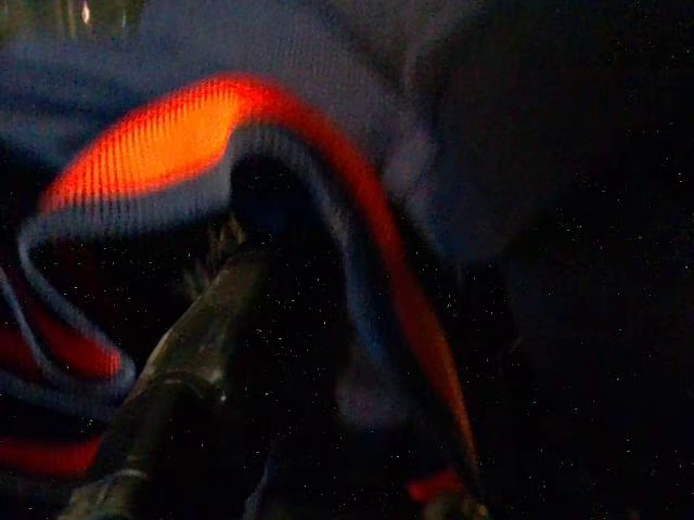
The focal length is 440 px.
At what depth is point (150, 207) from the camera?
0.224ft

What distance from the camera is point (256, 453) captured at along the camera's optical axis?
59mm

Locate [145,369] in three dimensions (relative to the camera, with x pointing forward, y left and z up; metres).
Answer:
(0.055, 0.025, -0.015)

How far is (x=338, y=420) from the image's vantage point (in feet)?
0.30

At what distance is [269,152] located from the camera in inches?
2.46

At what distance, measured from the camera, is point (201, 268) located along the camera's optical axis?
0.275ft

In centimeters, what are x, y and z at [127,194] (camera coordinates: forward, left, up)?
(6.8, 3.4, 0.9)

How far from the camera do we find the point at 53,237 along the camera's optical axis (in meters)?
0.07

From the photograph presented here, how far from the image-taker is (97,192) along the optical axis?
6.8cm

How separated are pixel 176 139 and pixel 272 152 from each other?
0.02 m

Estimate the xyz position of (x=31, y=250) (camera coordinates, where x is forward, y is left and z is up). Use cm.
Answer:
(7.2, 5.2, 0.0)

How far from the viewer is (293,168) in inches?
2.50

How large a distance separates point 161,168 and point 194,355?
0.103ft

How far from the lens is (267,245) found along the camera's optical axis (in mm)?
71

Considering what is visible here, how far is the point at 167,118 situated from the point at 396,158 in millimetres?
37

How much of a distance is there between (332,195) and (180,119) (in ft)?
0.09
